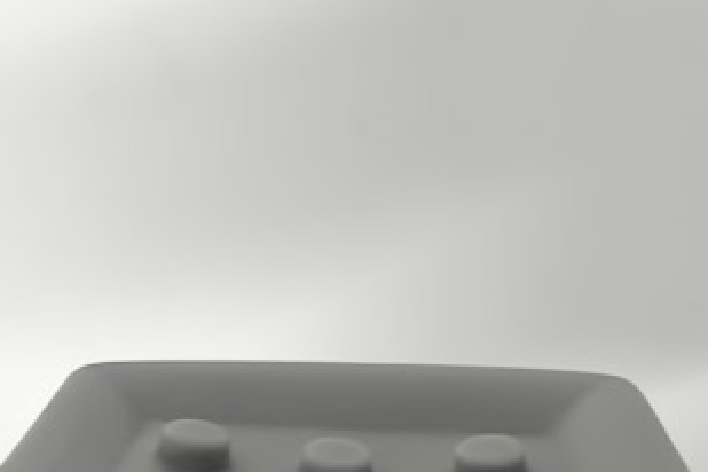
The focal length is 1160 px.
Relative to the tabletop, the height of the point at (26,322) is 0.0 centimetres.
